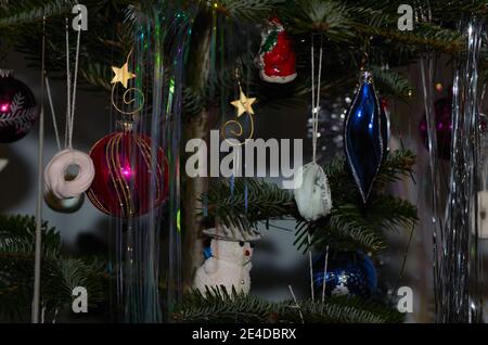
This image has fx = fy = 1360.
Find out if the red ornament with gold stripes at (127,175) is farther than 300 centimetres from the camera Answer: No
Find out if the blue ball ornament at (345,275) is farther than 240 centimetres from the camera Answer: No
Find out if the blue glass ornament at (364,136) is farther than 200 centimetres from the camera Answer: No
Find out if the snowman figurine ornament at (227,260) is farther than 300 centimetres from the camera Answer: No
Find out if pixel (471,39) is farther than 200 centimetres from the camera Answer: No
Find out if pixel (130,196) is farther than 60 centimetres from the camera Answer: Yes
